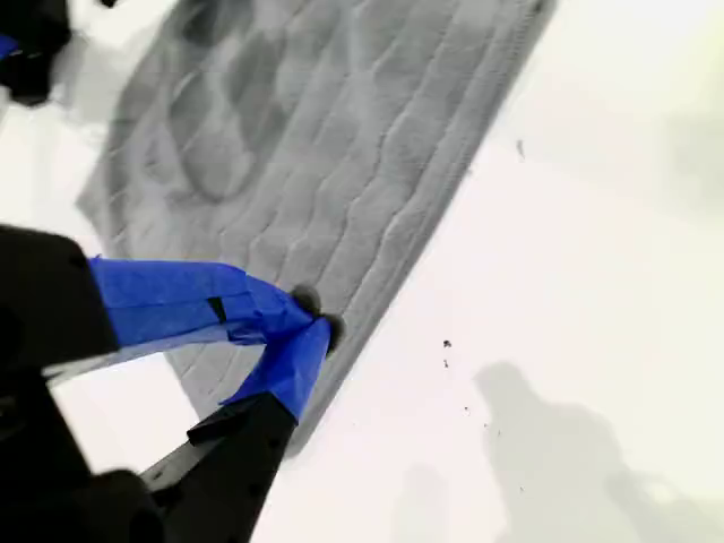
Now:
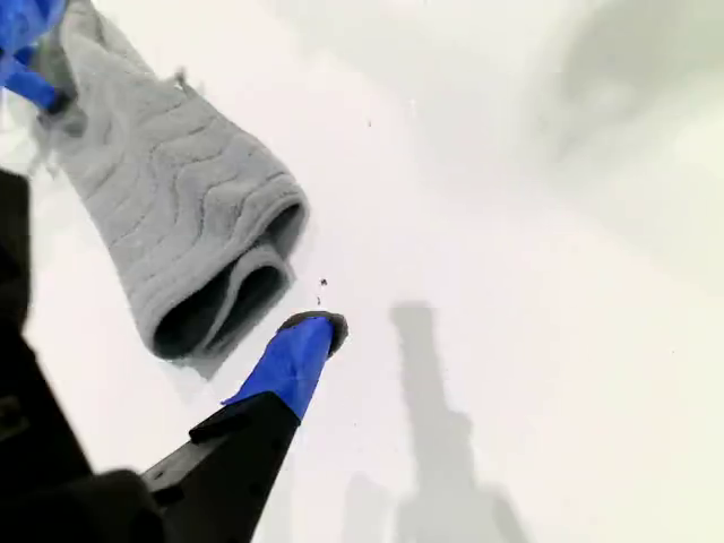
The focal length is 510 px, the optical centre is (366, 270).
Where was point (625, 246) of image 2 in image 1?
out of view
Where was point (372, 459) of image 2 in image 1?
[535, 521]
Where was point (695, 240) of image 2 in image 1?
out of view
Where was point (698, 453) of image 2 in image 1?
out of view
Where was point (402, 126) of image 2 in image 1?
[494, 165]
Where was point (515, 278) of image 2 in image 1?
[665, 324]
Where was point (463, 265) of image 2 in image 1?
[599, 312]
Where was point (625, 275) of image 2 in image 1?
out of view
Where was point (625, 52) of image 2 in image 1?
out of view
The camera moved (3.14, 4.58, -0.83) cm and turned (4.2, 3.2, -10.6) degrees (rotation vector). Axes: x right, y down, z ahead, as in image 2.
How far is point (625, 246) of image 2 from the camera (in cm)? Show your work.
In image 1: out of view, so can't triangulate
Depth ≈ 16.8 cm
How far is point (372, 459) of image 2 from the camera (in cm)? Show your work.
In image 1: (535, 521)
Lens distortion: small
Without the rotation = (535, 521) rotated by (-4.2, -3.2, 10.6) degrees = (457, 590)
Parallax in y = 590 − 459 = 131 px
Pixels from centre = 590 − 270 = 320 px
Depth = (focal length × move down − pixels from centre × move ahead) ÷ parallax = (510 × 4.58 − 320 × (-0.83)) ÷ 131 = (2335.8 − (-265.6)) ÷ 131 = 2601.4 ÷ 131 = 19.9 cm
